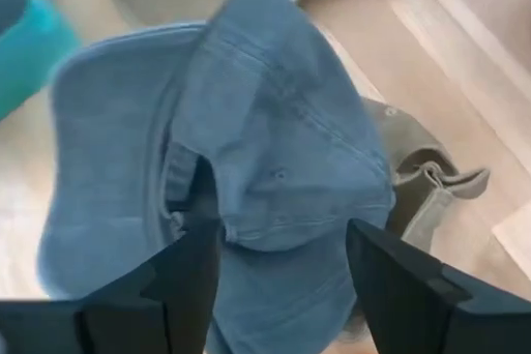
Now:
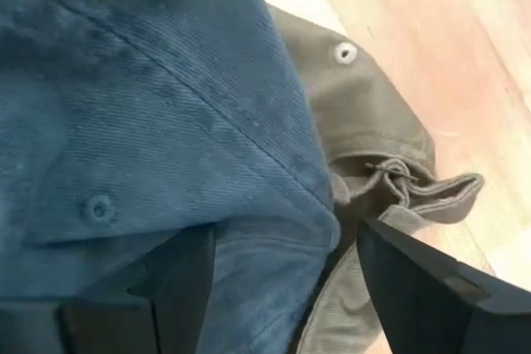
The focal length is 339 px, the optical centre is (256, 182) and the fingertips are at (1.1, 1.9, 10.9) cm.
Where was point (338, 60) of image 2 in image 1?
[388, 115]
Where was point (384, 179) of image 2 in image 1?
[424, 173]
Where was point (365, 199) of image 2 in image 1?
[414, 184]
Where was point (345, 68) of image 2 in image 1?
[393, 118]
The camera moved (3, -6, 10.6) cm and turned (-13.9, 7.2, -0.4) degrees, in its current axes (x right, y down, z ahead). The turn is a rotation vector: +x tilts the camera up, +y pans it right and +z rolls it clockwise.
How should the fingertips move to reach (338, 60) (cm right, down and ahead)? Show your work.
Same point in image 1: (388, 115)
Lens distortion: small
With the camera's turn undone = (388, 115) rotated by (13.9, -7.2, 0.4) degrees = (350, 29)
Disparity in y = 29 - 60 = -31 px
Pixels from centre = 29 - 182 = -153 px
Depth = (focal length × move down - pixels from centre × move ahead) / disparity = (339 × (-6) - (-153) × 10.6) / (-31) = (-2034 - (-1621.8)) / (-31) = -412.2 / (-31) = 13.3 cm
Right of the camera = (x - centre x) × depth / focal length = (338 - 256) × 13.3 / 339 = 3.2 cm
Down from the camera = (y - centre y) × depth / focal length = (60 - 182) × 13.3 / 339 = -4.8 cm
Offset = (right, down, depth) - fingertips = (3.2, -4.8, 13.3) - (1.1, 1.9, 10.9) = (2.1, -6.7, 2.4) cm
Between the fingers? no
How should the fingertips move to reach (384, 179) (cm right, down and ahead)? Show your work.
Same point in image 1: (424, 173)
Lens distortion: small
With the camera's turn undone = (424, 173) rotated by (13.9, -7.2, 0.4) degrees = (379, 92)
Disparity in y = 92 - 179 = -87 px
Pixels from centre = 92 - 182 = -90 px
Depth = (focal length × move down - pixels from centre × move ahead) / disparity = (339 × (-6) - (-90) × 10.6) / (-87) = (-2034 - (-954)) / (-87) = -1080 / (-87) = 12.4 cm
Right of the camera = (x - centre x) × depth / focal length = (384 - 256) × 12.4 / 339 = 4.7 cm
Down from the camera = (y - centre y) × depth / focal length = (179 - 182) × 12.4 / 339 = -0.1 cm
Offset = (right, down, depth) - fingertips = (4.7, -0.1, 12.4) - (1.1, 1.9, 10.9) = (3.6, -2.0, 1.5) cm
Between the fingers? no
